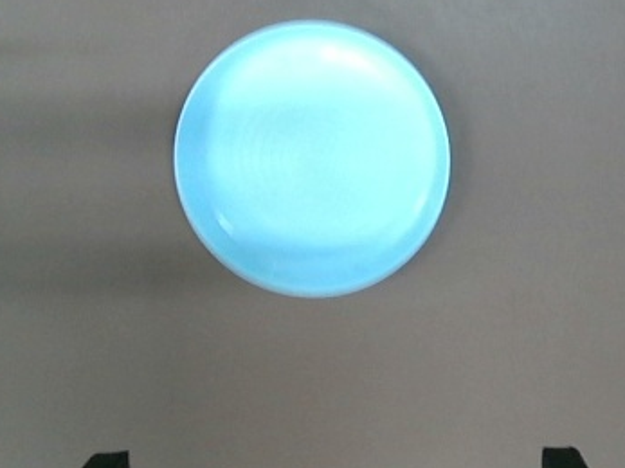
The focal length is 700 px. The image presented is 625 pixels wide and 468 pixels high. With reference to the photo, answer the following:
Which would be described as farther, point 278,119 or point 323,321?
point 323,321

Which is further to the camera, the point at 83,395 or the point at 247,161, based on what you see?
the point at 83,395

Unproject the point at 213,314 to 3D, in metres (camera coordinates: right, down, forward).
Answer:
(-0.071, 0.058, 0.521)

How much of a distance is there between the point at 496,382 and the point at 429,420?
5.9 cm

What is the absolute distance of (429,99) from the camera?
0.46m

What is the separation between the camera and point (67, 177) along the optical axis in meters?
0.50

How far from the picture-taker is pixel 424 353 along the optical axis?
517mm

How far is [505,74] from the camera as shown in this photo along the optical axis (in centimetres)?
45.7

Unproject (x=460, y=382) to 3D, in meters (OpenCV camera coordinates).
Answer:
(0.112, 0.112, 0.521)

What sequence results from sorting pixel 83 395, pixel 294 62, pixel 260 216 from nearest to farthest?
1. pixel 294 62
2. pixel 260 216
3. pixel 83 395

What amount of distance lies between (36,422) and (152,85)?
0.27 meters

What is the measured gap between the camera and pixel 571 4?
0.44 metres

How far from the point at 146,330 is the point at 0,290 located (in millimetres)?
108

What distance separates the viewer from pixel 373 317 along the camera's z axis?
513 mm

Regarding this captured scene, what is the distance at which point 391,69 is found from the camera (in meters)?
0.46

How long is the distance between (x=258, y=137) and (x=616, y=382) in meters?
0.32

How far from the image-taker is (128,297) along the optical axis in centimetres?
52.3

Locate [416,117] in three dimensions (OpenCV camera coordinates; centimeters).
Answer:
(7.1, -7.9, 46.5)

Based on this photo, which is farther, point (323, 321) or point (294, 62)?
point (323, 321)

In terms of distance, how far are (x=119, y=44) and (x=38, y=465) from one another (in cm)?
33.0

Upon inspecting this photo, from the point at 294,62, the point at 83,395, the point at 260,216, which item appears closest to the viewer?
the point at 294,62

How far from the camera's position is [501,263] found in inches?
19.43

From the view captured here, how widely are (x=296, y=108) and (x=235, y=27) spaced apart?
6.6 centimetres
